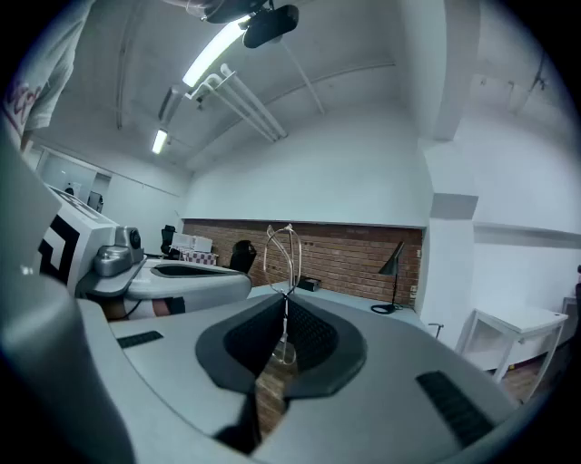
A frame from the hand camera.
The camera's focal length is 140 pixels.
Of the two, the surface at 191,138 and the brick wall @ 346,258, which is closest to the camera?
brick wall @ 346,258

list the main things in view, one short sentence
There's a gripper holding a wire whisk-like tool, a desk lamp, a brick wall, a white table, some boxes, ceiling lights and pipes.

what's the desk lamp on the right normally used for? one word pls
Lighting

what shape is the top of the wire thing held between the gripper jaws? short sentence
Its wires curve into rounded loops, like a whisk.

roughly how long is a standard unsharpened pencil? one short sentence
A standard new pencil is about 19 cm long.

how far away is the surface at 270,135 from the camera in this shot
In metres, please.
1.98

